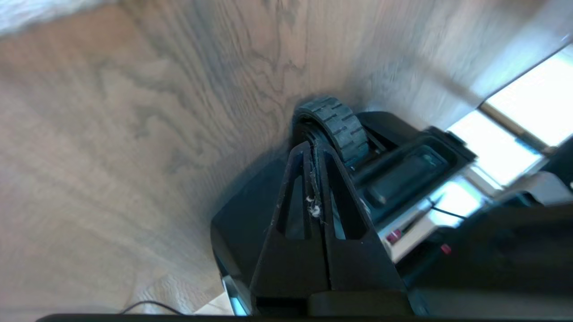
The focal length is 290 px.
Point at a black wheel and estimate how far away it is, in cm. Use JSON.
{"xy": [325, 113], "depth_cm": 42.1}
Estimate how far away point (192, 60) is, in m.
0.317
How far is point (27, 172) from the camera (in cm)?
29.4
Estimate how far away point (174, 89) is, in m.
0.330
